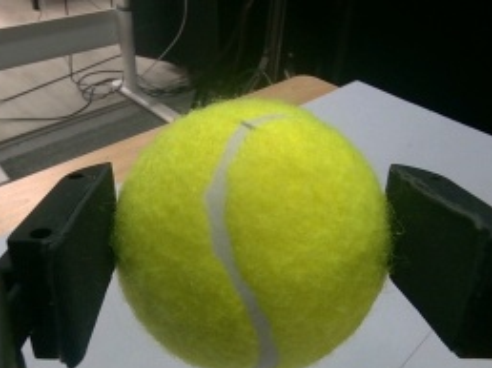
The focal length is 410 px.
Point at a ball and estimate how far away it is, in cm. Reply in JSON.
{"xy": [252, 233], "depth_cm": 8.5}
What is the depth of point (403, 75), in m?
1.35
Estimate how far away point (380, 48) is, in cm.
137.2
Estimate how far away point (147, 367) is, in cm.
27.0
